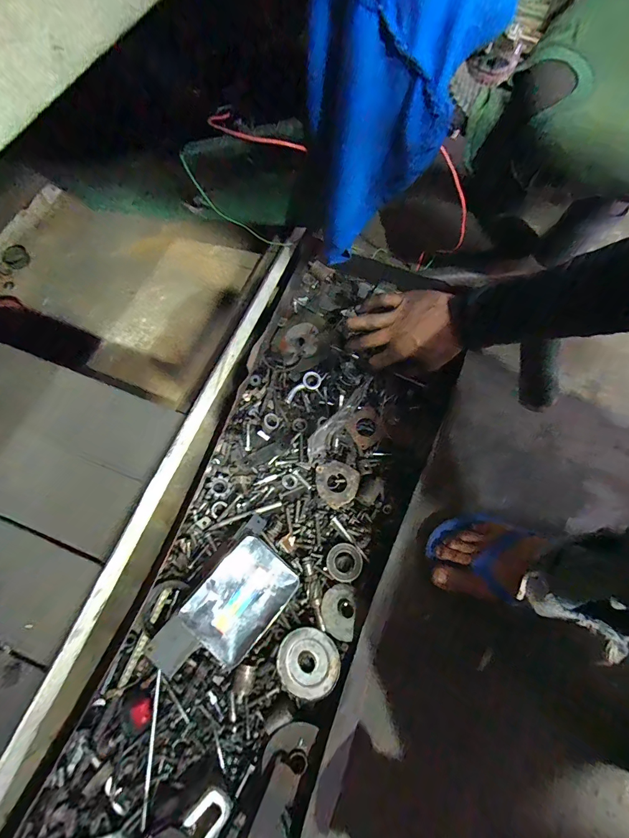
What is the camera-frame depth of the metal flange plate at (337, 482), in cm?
50.7
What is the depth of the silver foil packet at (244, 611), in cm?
44.0
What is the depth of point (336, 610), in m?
0.433
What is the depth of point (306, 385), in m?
0.541
